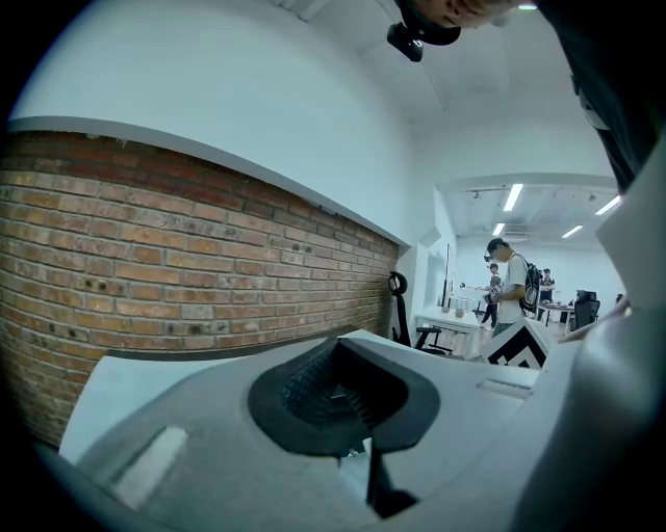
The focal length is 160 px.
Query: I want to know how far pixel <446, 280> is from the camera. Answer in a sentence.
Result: Pixel <446, 280> is at a depth of 204.7 centimeters.
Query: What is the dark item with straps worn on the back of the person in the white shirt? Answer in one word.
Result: Backpack
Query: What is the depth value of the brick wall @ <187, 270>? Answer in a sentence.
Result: In this image, the depth of the brick wall @ <187, 270> is roughly 40.4 centimeters.
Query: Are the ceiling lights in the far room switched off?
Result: No, they are lit.
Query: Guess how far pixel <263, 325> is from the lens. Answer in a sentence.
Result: The depth of pixel <263, 325> is 59.8 centimeters.
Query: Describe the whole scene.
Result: A wide fisheye view shows an indoor room with white upper walls and exposed masonry on the left, with a pale surface and a dark angular gripper part in the foreground. On the right, an opening leads to a bright area with tables, a dark office chair and a few people standing. Part of another person is visible close to the camera at the top right.
